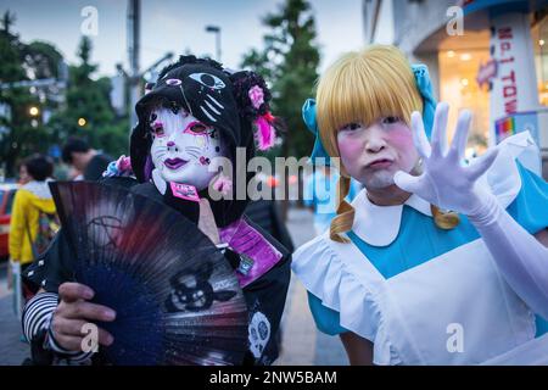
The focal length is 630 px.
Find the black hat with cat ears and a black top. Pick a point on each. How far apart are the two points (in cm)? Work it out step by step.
Black hat with cat ears: at (207, 106), depth: about 115.6 cm
Black top: at (252, 294), depth: about 116.1 cm
Gap in the image plane: about 35.4 cm
Depth gap = 116.1 - 115.6 = 0.5 cm
Distance = sqrt(gap in the image plane^2 + depth gap^2) = sqrt(35.4^2 + 0.5^2) = 35.4 cm
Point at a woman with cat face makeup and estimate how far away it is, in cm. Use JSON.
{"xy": [186, 185], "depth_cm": 114.5}
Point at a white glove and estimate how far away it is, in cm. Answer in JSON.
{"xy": [446, 166], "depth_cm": 98.8}
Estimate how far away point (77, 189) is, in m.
0.983
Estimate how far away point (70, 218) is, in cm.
99.7
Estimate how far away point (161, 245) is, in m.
0.983
